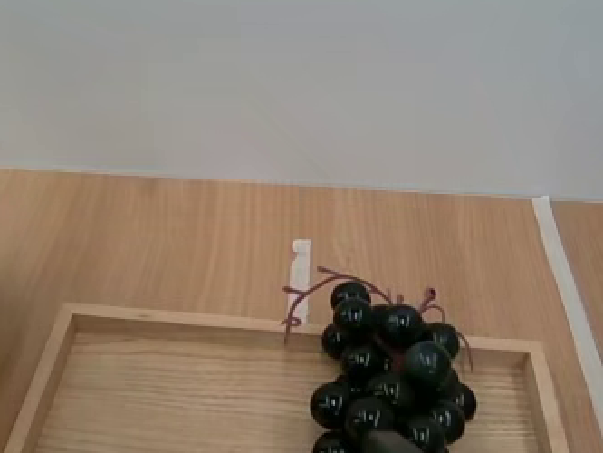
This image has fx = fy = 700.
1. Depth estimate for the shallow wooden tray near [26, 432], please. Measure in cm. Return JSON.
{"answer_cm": 31.7}
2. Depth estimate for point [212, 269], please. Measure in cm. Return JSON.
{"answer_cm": 43.9}
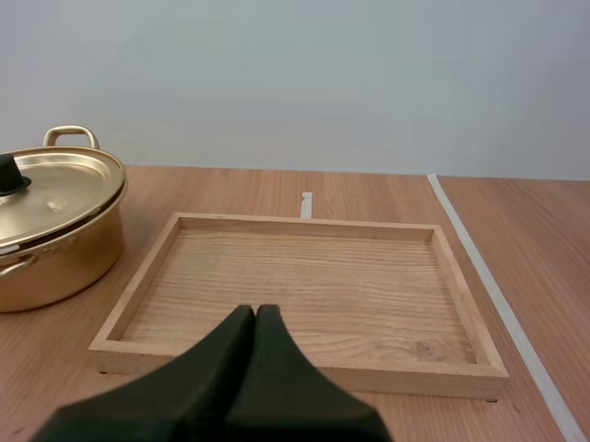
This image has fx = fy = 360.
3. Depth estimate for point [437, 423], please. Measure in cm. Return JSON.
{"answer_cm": 21.3}
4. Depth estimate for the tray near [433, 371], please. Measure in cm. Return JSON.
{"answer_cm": 21.5}
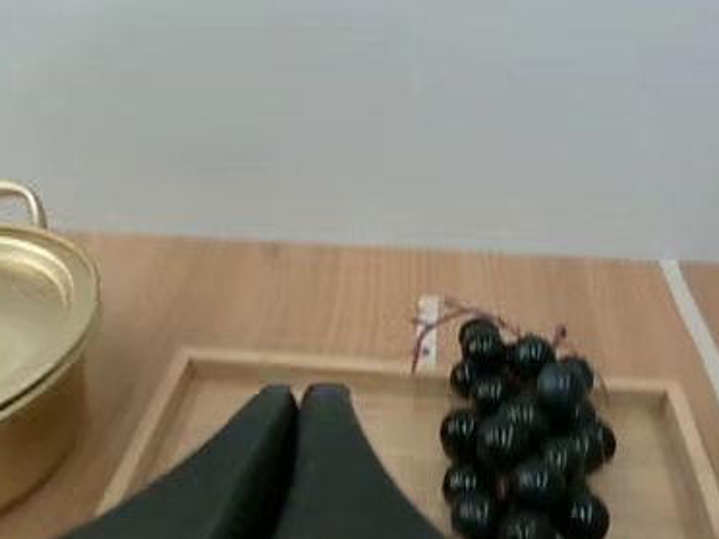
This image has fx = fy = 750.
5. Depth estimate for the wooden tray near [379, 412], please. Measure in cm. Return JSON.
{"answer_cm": 38.4}
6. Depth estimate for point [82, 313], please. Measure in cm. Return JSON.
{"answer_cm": 34.9}
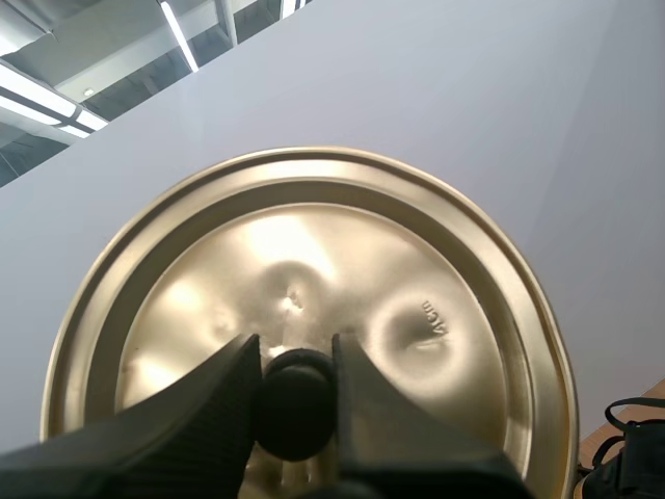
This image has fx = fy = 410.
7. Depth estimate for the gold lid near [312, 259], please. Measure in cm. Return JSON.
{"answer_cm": 14.5}
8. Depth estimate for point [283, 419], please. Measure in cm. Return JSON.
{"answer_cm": 11.2}
